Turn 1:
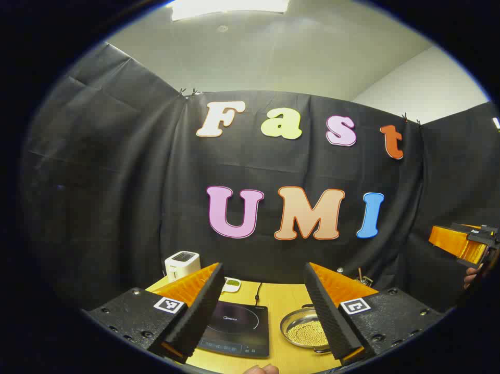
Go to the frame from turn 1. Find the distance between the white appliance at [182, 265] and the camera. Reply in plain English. Somewhere near 631 millimetres.
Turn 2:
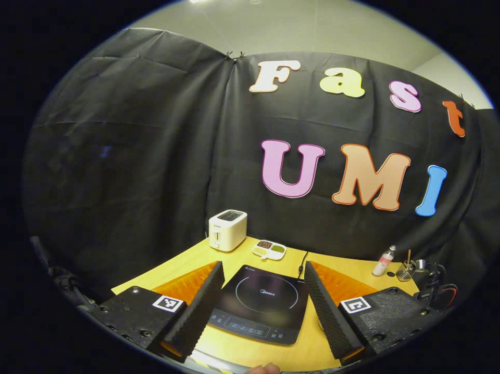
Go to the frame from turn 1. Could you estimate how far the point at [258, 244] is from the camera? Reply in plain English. It's roughly 791 millimetres from the lens.
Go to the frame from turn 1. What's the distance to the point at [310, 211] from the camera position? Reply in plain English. 768 millimetres.
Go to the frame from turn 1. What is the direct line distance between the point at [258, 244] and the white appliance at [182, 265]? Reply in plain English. Close to 390 millimetres.
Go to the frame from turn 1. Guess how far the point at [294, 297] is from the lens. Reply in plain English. 619 millimetres, roughly.
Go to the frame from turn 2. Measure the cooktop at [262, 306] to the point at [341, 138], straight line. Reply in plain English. It's about 784 millimetres.
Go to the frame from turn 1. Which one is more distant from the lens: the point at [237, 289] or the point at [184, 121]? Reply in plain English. Looks like the point at [184, 121].
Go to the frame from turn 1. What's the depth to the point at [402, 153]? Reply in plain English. The point at [402, 153] sits about 685 millimetres away.
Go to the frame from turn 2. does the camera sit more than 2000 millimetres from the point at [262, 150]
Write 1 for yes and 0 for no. 0
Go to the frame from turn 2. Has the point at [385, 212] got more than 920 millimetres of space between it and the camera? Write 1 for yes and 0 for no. 0
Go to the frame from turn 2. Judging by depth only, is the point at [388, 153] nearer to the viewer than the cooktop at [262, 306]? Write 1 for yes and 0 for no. 0
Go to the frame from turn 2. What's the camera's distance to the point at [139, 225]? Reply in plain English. Its depth is about 646 millimetres.
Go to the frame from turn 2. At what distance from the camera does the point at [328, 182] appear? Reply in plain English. It's about 678 millimetres away.
